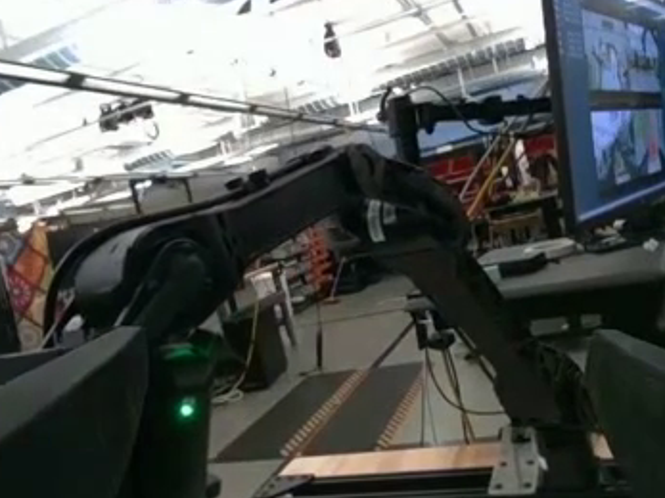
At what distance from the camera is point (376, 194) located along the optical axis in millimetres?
440

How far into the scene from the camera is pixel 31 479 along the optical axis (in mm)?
70

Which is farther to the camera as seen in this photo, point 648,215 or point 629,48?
point 648,215

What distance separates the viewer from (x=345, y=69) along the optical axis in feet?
17.25

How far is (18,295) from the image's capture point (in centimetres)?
458.4

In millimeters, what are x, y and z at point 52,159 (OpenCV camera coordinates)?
(-2359, -750, 5140)

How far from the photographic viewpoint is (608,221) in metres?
1.03

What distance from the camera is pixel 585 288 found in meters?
1.01

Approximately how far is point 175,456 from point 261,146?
5.36 m

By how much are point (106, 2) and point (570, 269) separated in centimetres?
378.0

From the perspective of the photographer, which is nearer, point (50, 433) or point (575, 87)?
point (50, 433)

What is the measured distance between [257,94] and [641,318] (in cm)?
479.4

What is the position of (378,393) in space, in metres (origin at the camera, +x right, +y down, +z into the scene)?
(0.261, 0.834, 3.596)

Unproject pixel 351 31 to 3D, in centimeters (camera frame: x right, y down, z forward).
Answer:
(15.4, -181.1, 516.6)

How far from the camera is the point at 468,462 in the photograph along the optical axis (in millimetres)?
774

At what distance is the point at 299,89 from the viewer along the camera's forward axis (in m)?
5.36

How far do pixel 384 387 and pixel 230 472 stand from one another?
1083 mm

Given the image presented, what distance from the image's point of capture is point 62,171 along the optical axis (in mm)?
5185

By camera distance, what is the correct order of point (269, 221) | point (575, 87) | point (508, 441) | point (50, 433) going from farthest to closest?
point (575, 87) → point (508, 441) → point (269, 221) → point (50, 433)

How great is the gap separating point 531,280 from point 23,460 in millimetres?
1102

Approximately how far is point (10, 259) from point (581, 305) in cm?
459.1

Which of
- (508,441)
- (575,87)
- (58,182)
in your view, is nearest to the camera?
(508,441)

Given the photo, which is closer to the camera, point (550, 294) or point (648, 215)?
point (550, 294)
